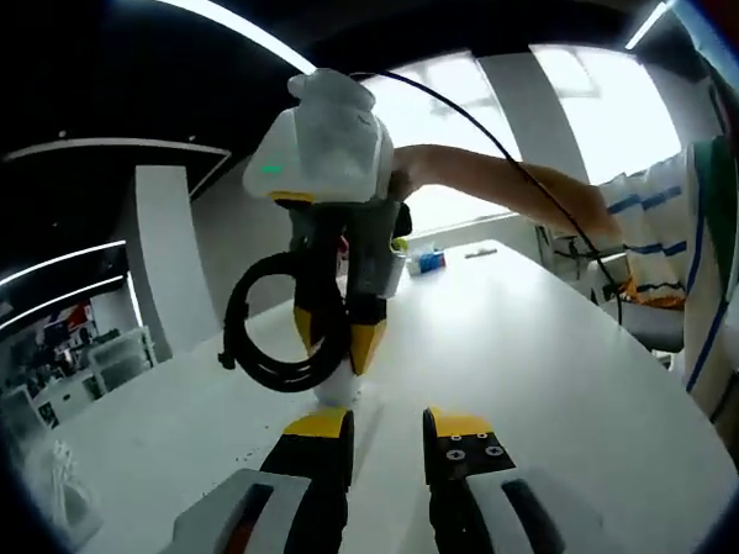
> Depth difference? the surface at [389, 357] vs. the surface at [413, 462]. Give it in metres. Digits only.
0.193
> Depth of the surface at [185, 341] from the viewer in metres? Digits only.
2.085
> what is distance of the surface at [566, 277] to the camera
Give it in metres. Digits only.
1.696
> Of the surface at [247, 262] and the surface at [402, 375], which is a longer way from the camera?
surface at [247, 262]
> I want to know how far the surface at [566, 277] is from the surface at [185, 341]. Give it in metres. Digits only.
3.500
